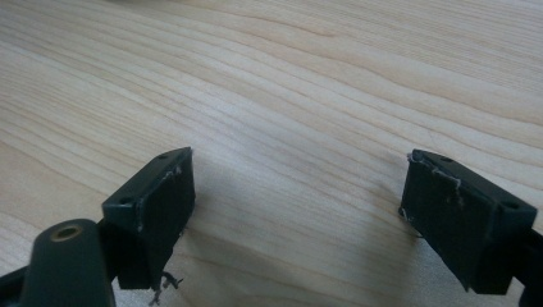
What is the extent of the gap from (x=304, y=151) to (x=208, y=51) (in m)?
0.07

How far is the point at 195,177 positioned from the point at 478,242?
0.09 m

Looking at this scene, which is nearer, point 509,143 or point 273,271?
point 273,271

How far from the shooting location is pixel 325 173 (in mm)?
108

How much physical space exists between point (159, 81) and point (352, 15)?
10.9 centimetres

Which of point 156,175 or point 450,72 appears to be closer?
point 156,175

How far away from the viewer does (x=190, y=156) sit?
0.292 ft

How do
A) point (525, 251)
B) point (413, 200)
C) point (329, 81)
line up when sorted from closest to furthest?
point (525, 251) → point (413, 200) → point (329, 81)

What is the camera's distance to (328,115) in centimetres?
12.1

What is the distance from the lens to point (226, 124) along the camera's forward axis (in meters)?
0.12

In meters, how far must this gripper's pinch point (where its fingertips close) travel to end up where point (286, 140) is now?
0.01

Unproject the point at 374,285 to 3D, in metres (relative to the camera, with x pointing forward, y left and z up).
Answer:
(0.090, -0.034, -0.043)

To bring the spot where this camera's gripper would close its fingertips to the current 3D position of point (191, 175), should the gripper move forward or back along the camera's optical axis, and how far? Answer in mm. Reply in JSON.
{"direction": "back", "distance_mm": 23}

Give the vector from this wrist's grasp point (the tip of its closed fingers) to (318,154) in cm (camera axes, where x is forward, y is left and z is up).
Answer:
(0.0, -1.0, 0.6)

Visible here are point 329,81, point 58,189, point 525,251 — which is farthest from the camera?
point 329,81

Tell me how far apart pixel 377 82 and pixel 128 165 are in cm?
11.5

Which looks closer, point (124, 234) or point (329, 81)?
point (124, 234)

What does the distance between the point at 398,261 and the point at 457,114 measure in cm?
7.3

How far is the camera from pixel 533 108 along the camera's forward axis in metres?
0.12

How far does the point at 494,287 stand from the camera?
62 mm

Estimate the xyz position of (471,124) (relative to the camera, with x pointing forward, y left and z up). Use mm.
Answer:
(119, -87, 12)

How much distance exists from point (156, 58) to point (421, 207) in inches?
5.20

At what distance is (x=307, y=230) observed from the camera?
0.322ft

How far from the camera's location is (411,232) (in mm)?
98

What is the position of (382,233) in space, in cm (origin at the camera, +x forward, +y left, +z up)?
(9.8, -3.9, -2.8)

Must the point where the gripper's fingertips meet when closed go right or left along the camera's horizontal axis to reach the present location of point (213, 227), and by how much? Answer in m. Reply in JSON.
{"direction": "left", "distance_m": 0.029}

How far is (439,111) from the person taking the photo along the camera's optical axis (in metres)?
0.12
